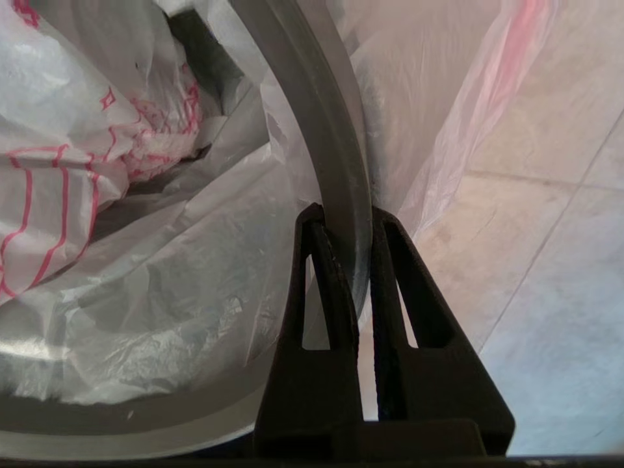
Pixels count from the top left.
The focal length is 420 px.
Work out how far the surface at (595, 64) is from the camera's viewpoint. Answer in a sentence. From where the picture was taken, the surface at (595, 64) is about 34.2 centimetres away.
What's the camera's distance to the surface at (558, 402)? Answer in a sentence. The camera sees the surface at (558, 402) at a depth of 69.3 centimetres.
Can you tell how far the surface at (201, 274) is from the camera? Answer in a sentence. The surface at (201, 274) is at a depth of 19.5 centimetres.
